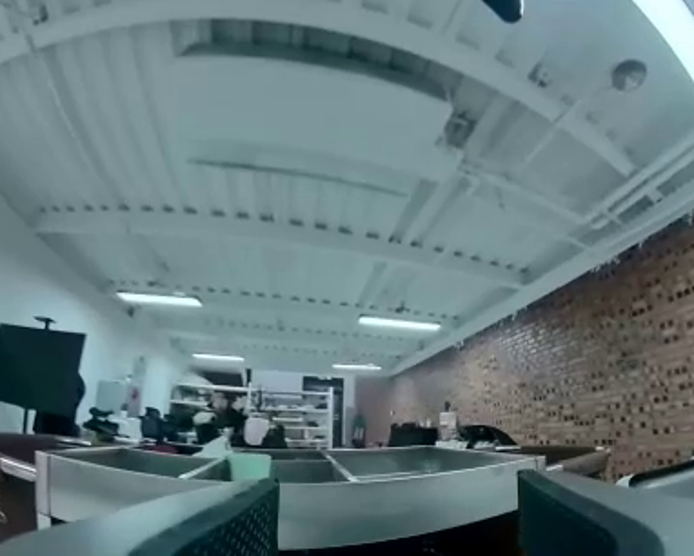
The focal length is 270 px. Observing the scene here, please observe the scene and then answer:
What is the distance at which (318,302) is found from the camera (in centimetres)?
454.2

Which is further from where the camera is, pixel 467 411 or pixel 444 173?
pixel 467 411

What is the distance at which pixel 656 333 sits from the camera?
134.4cm

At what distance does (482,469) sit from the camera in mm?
295

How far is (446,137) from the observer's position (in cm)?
182.2

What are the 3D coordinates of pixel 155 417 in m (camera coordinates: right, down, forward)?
(-3.413, 2.154, 4.001)

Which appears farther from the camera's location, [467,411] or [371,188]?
[467,411]

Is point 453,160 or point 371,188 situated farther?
point 371,188

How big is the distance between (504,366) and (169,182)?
4.327 metres

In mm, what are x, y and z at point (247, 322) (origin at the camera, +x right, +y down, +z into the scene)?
(-1748, 730, 4786)

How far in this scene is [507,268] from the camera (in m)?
3.251

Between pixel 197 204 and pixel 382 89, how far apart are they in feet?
6.786

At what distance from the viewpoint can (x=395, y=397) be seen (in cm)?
494.3

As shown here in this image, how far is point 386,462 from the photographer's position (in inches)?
26.06

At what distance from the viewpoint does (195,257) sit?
342.9 centimetres

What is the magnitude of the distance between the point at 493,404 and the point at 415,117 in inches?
140.54

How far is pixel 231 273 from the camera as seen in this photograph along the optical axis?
3.804 meters

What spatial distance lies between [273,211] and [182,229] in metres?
0.926

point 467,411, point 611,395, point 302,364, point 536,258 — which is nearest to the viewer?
point 611,395

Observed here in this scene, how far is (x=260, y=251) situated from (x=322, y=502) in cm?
326.2

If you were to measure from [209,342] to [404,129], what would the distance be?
4750 millimetres

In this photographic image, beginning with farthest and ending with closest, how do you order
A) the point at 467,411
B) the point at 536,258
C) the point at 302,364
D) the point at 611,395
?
the point at 302,364
the point at 467,411
the point at 536,258
the point at 611,395

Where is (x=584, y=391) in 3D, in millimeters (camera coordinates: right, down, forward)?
(2317, 1031, 1891)
